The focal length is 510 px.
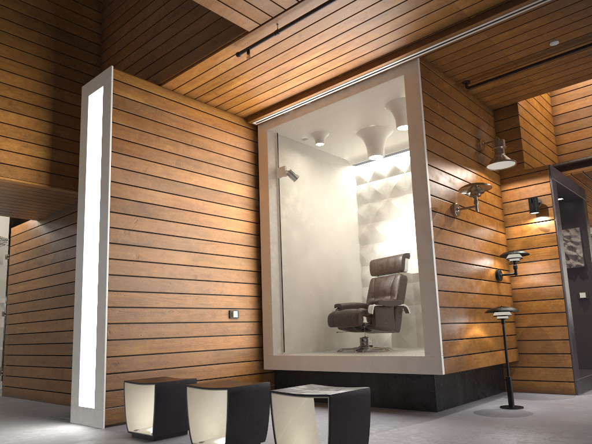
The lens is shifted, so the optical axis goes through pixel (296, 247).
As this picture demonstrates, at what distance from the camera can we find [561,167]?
245 inches

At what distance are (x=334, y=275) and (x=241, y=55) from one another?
286 cm

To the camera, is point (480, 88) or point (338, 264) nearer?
point (480, 88)

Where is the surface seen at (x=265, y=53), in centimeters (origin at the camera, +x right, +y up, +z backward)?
(-26, 167, -439)

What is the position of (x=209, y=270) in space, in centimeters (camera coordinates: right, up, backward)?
(-85, -23, -504)

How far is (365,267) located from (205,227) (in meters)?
2.42

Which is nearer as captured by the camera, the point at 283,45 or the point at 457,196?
the point at 283,45

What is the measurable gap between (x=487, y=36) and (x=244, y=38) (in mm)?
2018

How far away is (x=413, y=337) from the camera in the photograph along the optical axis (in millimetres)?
6079

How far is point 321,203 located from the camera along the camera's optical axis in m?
6.24

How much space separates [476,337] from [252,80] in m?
3.17

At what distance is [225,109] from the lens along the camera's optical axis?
5.46m

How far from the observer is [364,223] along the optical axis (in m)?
6.72

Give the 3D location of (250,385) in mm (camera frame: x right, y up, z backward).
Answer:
(-278, -834, -3101)

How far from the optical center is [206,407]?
130 inches

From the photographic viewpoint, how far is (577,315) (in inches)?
242

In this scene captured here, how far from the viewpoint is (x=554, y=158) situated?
6.42 metres

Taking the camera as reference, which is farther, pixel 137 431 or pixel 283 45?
pixel 283 45

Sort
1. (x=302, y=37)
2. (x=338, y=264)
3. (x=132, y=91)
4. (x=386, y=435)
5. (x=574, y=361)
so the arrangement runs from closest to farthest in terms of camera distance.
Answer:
(x=386, y=435)
(x=302, y=37)
(x=132, y=91)
(x=574, y=361)
(x=338, y=264)

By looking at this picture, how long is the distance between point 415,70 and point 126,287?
312 cm

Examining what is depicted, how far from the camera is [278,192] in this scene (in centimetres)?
566

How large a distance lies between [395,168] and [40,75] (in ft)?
13.6

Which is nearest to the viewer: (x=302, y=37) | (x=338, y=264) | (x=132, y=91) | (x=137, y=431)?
(x=137, y=431)
